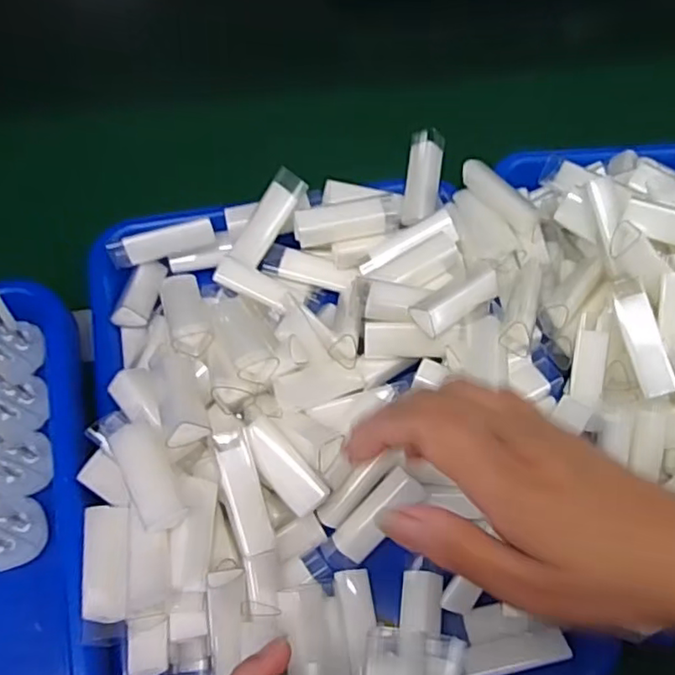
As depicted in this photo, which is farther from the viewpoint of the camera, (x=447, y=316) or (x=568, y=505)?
(x=447, y=316)

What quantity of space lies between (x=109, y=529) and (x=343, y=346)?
0.510 feet

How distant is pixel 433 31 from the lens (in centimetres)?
72.1

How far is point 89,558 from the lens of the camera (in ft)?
0.932

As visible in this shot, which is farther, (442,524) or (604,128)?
(604,128)

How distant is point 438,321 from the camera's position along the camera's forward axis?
33.6 centimetres

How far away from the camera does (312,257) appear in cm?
40.7

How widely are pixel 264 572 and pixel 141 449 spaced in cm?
8.6

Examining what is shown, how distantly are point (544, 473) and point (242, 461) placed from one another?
0.160 m

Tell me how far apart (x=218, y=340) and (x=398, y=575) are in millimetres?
163

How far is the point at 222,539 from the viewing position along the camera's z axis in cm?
29.7

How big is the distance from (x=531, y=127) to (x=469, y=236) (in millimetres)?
439

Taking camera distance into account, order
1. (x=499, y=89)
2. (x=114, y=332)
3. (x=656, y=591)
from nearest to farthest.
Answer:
(x=656, y=591)
(x=114, y=332)
(x=499, y=89)

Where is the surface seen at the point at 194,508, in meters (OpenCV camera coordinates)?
(-0.071, 0.087, 0.296)

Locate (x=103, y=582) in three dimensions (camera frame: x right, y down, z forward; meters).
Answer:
(-0.111, 0.118, 0.280)

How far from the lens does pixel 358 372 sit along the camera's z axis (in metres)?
0.354

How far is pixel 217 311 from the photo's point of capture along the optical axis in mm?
366

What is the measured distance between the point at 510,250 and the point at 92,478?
27.3 centimetres

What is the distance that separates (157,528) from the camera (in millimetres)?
279

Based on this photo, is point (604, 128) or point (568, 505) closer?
point (568, 505)

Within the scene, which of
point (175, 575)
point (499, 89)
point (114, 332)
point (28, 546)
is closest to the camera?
point (175, 575)

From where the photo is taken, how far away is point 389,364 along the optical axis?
36.0 cm

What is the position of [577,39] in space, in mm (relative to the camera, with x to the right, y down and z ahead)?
(265, -319, 701)
